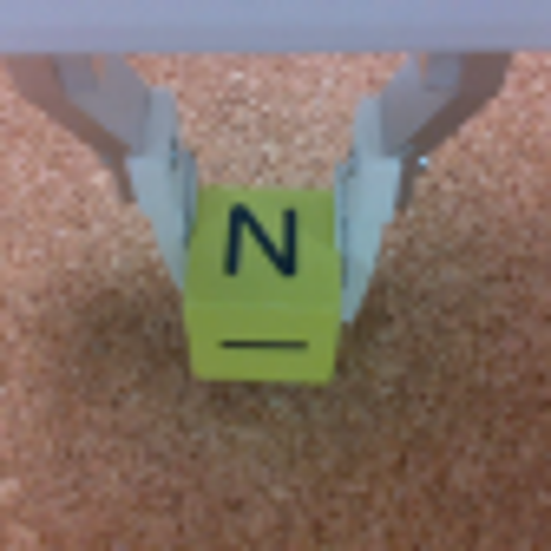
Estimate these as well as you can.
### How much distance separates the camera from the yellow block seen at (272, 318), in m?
approximately 0.16 m

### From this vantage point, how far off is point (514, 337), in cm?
approximately 18 cm

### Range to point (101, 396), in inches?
approximately 7 in

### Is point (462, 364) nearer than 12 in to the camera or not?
yep

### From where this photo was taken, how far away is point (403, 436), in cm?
approximately 16 cm

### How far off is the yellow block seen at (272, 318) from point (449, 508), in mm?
approximately 58 mm

